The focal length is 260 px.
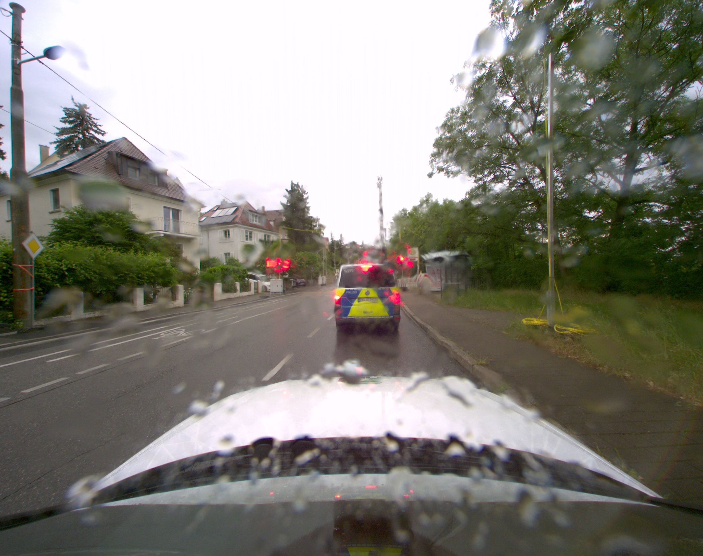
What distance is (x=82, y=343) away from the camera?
21.1ft

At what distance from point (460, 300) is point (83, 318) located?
49.2 feet

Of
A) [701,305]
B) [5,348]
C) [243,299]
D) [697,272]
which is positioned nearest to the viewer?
[5,348]

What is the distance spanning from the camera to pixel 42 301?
8.79 meters

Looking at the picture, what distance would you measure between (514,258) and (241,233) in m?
31.5

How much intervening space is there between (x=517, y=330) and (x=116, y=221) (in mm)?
19130

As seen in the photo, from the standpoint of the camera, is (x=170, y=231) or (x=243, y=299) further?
(x=170, y=231)

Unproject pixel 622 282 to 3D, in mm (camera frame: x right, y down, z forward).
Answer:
(10538, 244, 10403)

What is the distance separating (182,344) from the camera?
614 centimetres

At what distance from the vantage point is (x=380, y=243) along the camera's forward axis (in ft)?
190

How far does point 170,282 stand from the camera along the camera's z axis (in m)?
13.7

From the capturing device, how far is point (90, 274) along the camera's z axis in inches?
384

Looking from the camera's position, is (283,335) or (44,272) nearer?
(283,335)

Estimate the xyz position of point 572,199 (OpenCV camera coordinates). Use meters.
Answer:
(8.17, -2.88, 9.93)

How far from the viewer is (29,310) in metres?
7.81

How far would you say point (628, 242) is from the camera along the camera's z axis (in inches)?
377

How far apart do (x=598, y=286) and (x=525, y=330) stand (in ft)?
27.5

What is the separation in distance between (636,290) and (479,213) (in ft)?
21.9

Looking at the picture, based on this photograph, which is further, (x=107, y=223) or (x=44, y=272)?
(x=107, y=223)

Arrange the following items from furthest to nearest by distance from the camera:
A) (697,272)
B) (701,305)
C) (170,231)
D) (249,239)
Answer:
(249,239) > (170,231) > (697,272) > (701,305)

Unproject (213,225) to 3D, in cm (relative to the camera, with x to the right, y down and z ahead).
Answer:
(-1932, -683, 3547)

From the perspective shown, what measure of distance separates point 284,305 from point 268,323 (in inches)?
233

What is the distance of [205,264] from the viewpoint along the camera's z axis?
32.1m
